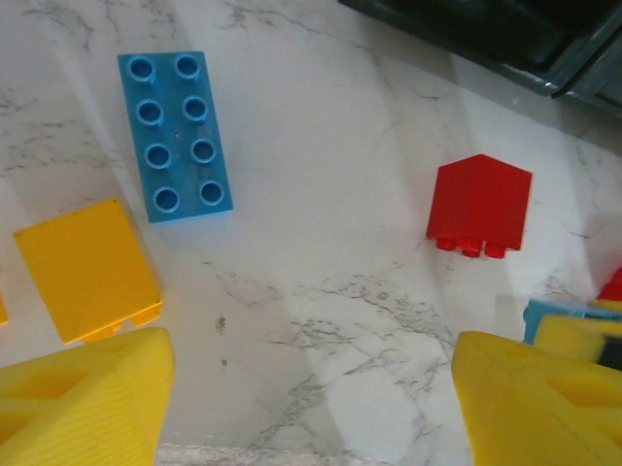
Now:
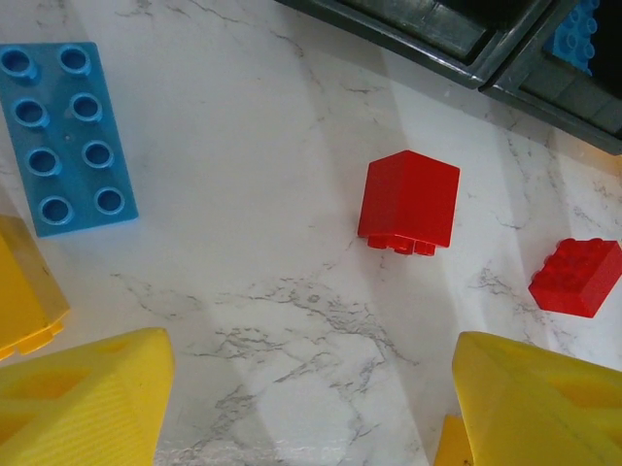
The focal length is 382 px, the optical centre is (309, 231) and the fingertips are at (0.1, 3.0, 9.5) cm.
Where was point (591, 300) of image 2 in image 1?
out of view
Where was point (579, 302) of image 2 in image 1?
out of view
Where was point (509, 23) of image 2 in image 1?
[590, 30]
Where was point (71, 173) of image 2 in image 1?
[180, 166]
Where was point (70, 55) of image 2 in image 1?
[184, 62]
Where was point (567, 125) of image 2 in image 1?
out of view
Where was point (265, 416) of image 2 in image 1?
[334, 407]
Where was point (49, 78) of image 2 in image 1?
[165, 82]
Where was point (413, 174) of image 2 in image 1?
[486, 177]
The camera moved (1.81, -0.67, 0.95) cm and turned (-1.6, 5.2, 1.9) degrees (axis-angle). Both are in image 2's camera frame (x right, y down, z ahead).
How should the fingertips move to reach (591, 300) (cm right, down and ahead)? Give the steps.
Same point in image 1: out of view, so can't triangulate
Depth ~ 21.4 cm
Right of the camera ~ 16.0 cm
Down from the camera ~ 3.9 cm
From the fingertips = (right, down, depth) - fingertips = (16.0, 3.9, 21.4) - (0.1, 3.0, 9.5) = (15.9, 0.9, 11.9) cm
Between the fingers? no
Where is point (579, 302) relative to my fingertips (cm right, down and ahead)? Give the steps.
Same point in image 1: out of view, so can't triangulate
Depth ~ 21.4 cm
Right of the camera ~ 15.3 cm
Down from the camera ~ 4.0 cm
From the fingertips = (right, down, depth) - fingertips = (15.3, 4.0, 21.4) - (0.1, 3.0, 9.5) = (15.2, 1.0, 11.9) cm
Between the fingers? no
